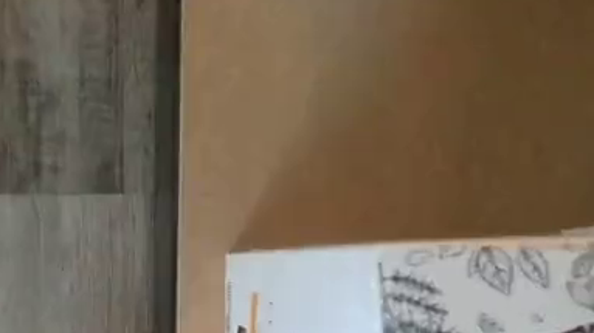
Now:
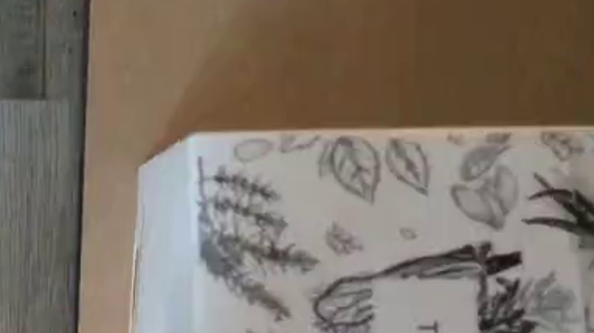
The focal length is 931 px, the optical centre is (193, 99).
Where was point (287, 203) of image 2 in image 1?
[447, 297]
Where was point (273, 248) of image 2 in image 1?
[439, 331]
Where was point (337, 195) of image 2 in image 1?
[483, 290]
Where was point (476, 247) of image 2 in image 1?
[586, 327]
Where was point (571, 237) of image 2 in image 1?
out of view
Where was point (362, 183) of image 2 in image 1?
[500, 280]
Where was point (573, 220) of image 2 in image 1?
out of view
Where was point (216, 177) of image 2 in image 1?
[392, 277]
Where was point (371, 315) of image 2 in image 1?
out of view
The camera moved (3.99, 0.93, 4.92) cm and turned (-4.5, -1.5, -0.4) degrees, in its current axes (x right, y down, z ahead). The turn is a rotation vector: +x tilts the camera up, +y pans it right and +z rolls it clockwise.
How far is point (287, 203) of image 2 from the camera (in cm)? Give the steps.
Same point in image 1: (447, 297)
Lens distortion: small
Without the rotation = (447, 297) rotated by (4.5, 1.5, 0.4) degrees = (469, 225)
Shift in x = 469 − 287 = 182 px
Pixels from centre = 469 − 193 = 276 px
Depth = (focal length × move right − pixels from centre × move ahead) ÷ shift = (931 × 3.99 − 276 × 4.92) ÷ 182 = (3714.69 − 1357.92) ÷ 182 = 2356.77 ÷ 182 = 12.9 cm
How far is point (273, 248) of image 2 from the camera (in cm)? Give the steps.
Same point in image 1: (439, 331)
Lens distortion: small
Without the rotation = (439, 331) rotated by (4.5, 1.5, 0.4) degrees = (460, 258)
Shift in x = 460 − 273 = 187 px
Pixels from centre = 460 − 193 = 267 px
Depth = (focal length × move right − pixels from centre × move ahead) ÷ shift = (931 × 3.99 − 267 × 4.92) ÷ 187 = (3714.69 − 1313.64) ÷ 187 = 2401.05 ÷ 187 = 12.8 cm
